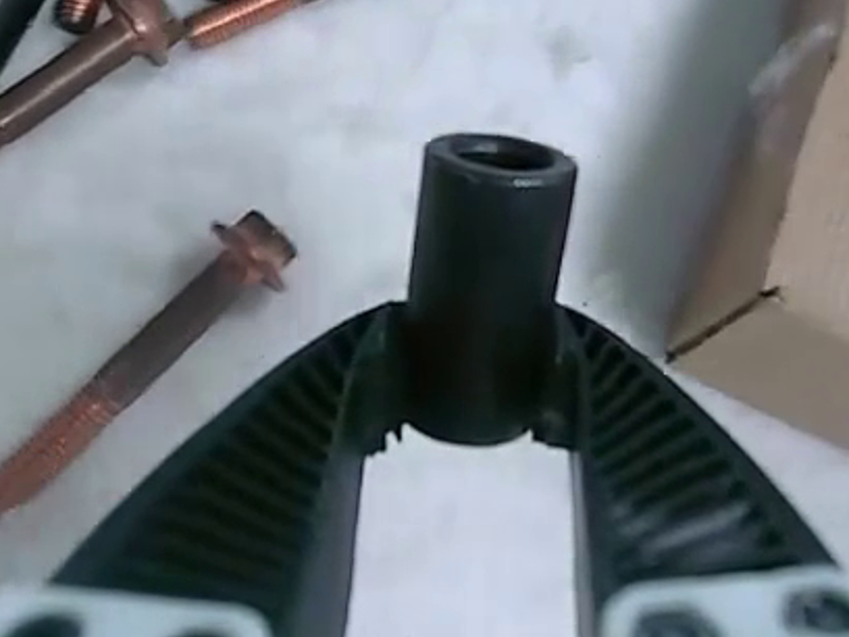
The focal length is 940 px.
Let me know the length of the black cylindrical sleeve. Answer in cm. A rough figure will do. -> 4
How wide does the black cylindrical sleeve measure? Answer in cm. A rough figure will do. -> 2
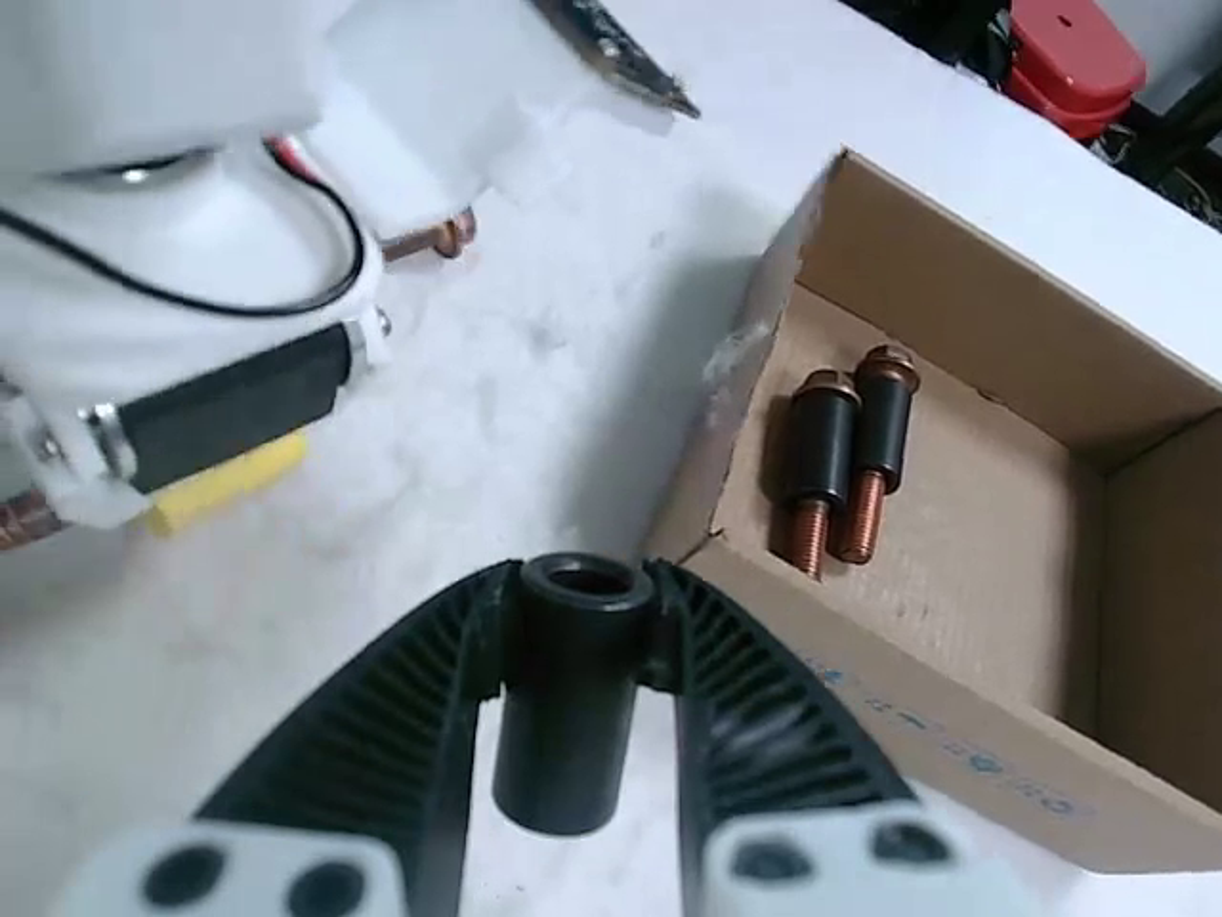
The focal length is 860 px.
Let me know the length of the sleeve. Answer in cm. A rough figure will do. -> 4
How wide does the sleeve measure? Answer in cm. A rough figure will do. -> 2
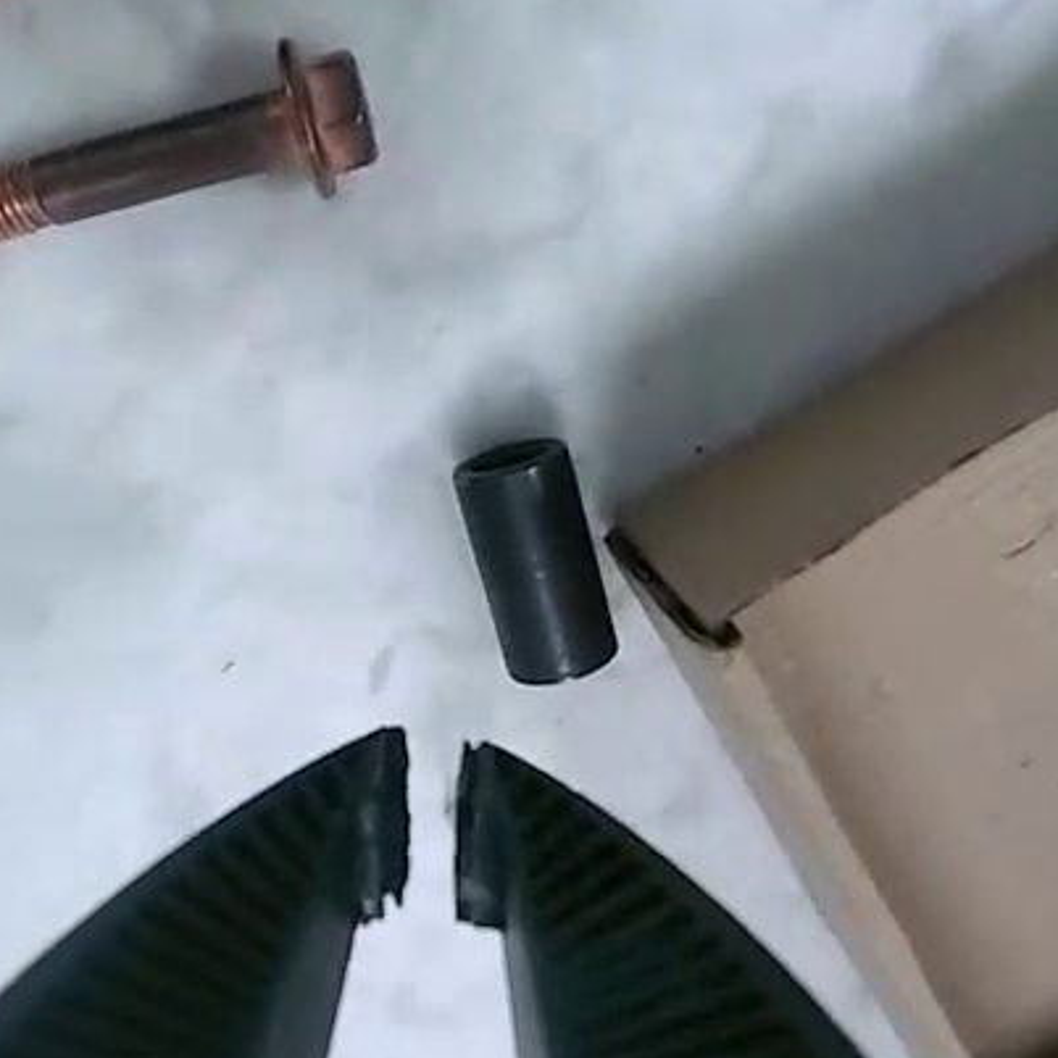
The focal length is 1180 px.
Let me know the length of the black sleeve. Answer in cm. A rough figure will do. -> 4
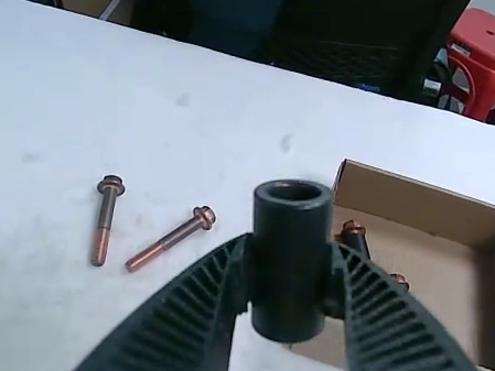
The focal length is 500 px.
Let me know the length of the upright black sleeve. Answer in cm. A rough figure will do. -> 4
